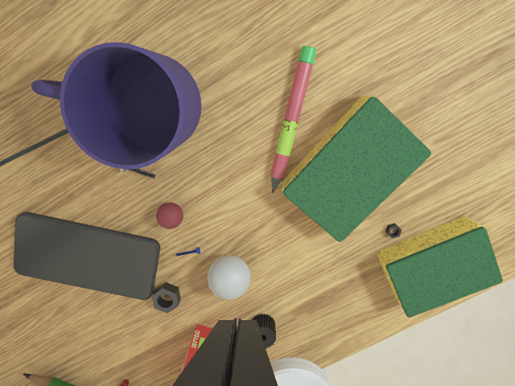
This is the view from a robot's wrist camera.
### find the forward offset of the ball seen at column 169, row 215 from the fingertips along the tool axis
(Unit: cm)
18.1

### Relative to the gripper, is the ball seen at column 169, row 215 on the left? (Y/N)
Y

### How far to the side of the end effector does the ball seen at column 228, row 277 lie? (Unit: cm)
2.3 left

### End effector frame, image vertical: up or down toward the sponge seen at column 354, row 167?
up

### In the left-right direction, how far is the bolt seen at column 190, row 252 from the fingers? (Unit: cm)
6.6 left

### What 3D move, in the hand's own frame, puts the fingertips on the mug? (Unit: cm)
11.7 left, 10.3 up, 19.4 forward

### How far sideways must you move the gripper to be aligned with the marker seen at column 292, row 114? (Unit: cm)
3.5 right

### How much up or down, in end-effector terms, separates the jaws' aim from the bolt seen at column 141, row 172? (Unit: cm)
4.0 up

